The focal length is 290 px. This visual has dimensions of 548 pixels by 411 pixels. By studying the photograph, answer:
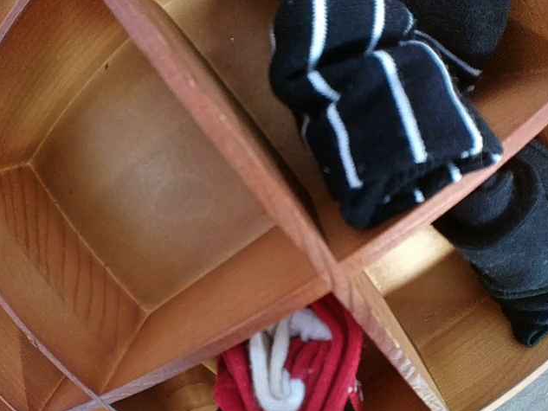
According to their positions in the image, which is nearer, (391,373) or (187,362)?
(187,362)

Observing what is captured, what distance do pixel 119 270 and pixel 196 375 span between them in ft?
0.182

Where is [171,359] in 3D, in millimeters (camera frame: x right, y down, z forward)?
(-25, 36, 60)

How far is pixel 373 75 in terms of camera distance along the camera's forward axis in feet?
0.141

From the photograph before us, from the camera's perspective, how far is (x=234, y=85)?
0.278 ft

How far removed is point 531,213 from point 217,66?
9.3 centimetres

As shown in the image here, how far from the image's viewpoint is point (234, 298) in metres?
0.068

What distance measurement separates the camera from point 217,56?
8.2cm

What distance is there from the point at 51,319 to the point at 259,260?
0.071m

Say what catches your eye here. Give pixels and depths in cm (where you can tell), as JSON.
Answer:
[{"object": "wooden tray", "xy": [218, 127], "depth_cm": 4.4}, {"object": "cream band", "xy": [276, 366]}]

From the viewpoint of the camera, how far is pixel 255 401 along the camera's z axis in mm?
60

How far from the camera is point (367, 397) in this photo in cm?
10.7

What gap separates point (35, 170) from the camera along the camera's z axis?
0.307 ft

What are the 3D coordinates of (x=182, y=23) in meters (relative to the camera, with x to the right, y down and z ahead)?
(-0.030, -0.059, 0.079)

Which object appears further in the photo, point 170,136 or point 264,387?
point 170,136

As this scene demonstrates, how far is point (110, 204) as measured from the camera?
9.7 cm

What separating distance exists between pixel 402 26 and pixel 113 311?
0.125 meters
